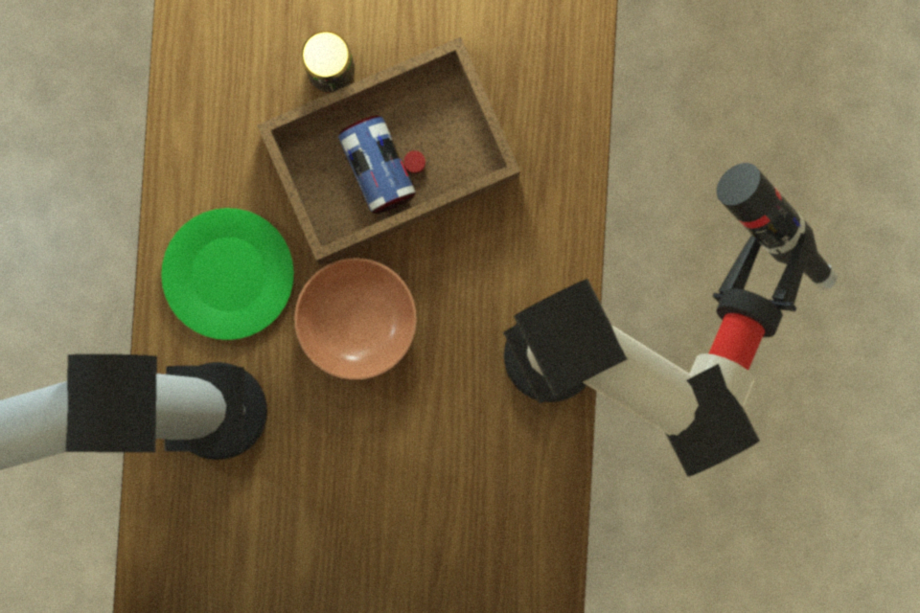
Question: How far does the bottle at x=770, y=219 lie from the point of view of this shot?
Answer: Approx. 2.70 m.

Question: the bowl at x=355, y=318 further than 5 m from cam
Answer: No.

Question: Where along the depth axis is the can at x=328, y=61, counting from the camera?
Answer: Approx. 2.97 m.

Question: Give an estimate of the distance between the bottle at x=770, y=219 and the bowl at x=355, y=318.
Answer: Approx. 0.65 m.

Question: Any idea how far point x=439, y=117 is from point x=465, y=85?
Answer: Approx. 0.06 m.

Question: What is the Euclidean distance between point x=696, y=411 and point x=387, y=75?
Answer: Approx. 0.69 m.

